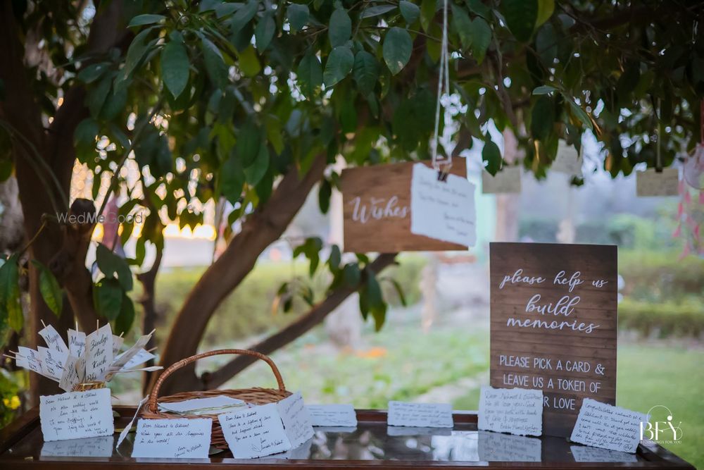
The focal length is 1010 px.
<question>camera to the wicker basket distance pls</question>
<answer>about 2.53m</answer>
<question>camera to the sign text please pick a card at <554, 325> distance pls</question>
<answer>about 2.45m</answer>
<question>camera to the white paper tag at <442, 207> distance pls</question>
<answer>about 2.32m</answer>
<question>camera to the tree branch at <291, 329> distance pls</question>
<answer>about 3.59m</answer>
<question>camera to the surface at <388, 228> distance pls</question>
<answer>about 2.55m</answer>
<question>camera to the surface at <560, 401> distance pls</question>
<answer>about 2.43m</answer>
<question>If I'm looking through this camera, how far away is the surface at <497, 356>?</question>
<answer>about 2.49m</answer>
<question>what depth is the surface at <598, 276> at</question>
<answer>about 2.43m</answer>
